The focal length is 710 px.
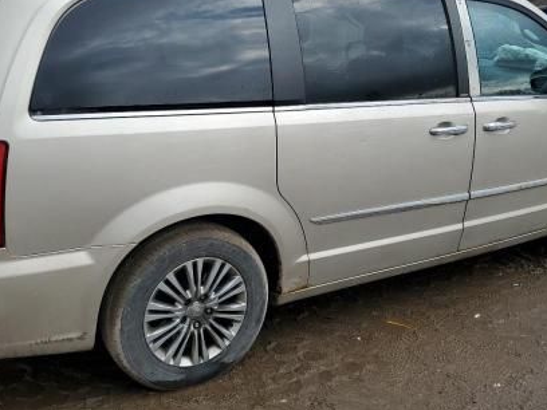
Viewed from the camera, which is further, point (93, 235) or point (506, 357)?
point (506, 357)

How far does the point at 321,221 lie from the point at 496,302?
4.56ft

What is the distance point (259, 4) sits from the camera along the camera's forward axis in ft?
10.1

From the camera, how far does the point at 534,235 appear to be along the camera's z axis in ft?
14.1

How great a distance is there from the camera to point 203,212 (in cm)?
289

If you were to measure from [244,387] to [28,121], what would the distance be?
1.48 metres

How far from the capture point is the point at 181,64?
2870mm

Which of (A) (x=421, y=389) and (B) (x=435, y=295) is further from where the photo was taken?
(B) (x=435, y=295)

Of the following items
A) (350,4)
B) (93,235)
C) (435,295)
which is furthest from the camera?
(435,295)

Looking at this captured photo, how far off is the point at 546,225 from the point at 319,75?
6.47ft

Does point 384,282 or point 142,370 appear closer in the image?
point 142,370

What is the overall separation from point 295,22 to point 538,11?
1762mm

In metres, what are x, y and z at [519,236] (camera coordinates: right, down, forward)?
(1.46, 0.19, 4.22)

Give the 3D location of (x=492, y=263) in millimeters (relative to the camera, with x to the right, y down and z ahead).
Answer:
(1431, 379, 4642)

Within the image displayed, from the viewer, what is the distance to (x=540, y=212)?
4.22 meters

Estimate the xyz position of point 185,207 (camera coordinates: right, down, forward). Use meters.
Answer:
(-0.35, 0.01, 2.83)

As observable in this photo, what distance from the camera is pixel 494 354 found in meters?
3.46

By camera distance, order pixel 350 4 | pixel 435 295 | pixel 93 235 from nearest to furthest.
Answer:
pixel 93 235 < pixel 350 4 < pixel 435 295

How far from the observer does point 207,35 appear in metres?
2.94

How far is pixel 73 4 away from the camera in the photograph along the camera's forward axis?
2.67 meters

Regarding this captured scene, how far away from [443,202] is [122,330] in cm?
177

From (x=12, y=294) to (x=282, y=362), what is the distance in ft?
4.39

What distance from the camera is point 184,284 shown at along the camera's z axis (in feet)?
9.82
